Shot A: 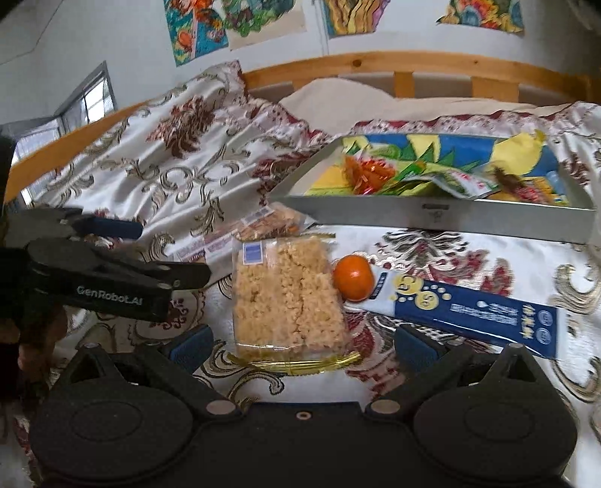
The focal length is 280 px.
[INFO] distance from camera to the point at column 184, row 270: 16.8 cm
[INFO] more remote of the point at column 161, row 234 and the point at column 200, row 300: the point at column 161, row 234
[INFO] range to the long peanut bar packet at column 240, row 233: 24.5 cm
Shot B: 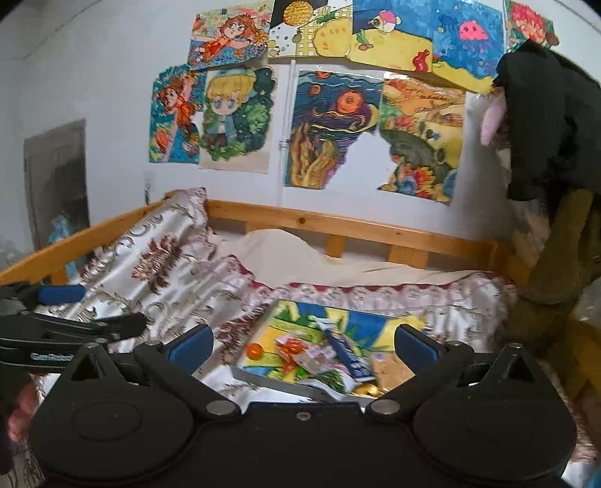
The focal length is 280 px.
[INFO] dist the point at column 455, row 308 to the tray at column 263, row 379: 47.3 cm
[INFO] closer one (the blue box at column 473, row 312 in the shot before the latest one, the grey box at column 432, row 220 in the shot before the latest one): the blue box
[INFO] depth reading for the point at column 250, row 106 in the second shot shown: 77.6 cm
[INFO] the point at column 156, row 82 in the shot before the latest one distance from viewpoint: 81.3 cm
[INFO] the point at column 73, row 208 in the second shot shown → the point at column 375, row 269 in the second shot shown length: 148.1 cm
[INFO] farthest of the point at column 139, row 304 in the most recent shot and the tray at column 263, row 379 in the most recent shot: the point at column 139, row 304 in the most recent shot
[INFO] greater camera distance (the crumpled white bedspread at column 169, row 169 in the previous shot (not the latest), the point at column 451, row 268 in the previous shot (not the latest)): the crumpled white bedspread at column 169, row 169 in the previous shot (not the latest)
